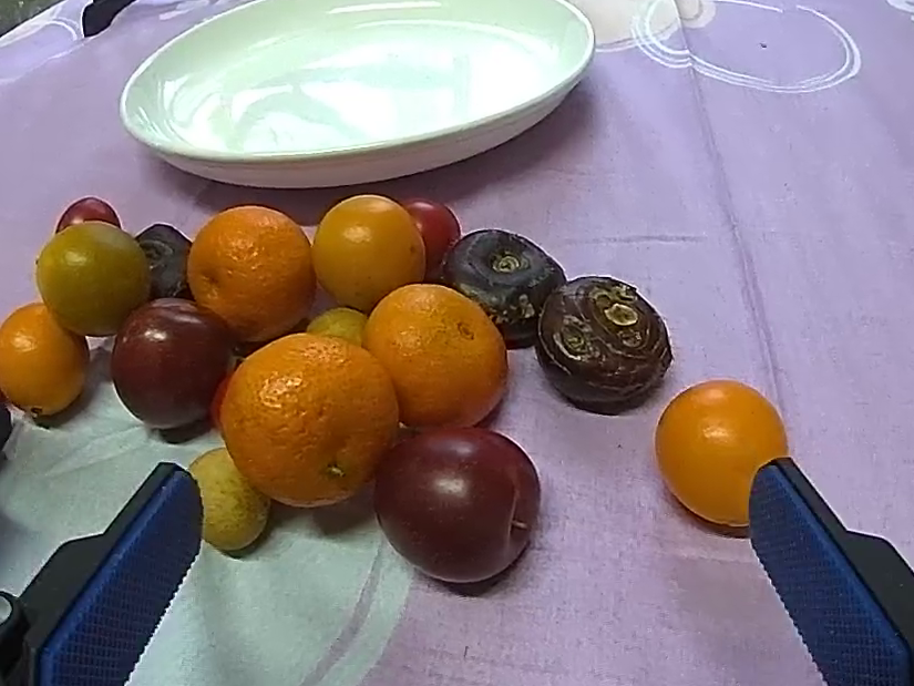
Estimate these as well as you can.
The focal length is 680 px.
camera depth of the lone small orange at 719,449 ... 6 inches
camera depth of the dark plum at 459,502 ... 6 inches
